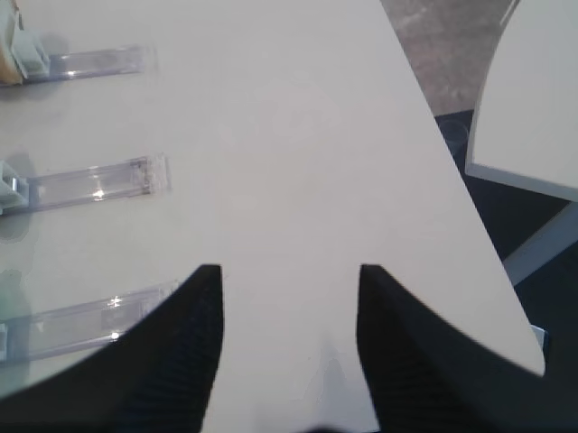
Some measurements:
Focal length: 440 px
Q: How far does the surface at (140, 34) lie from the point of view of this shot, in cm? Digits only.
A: 49
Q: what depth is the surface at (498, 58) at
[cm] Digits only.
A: 58
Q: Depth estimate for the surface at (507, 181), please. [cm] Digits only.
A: 51
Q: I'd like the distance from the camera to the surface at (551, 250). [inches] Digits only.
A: 30
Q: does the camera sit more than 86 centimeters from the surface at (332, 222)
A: no
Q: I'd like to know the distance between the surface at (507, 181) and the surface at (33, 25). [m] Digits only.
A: 0.55
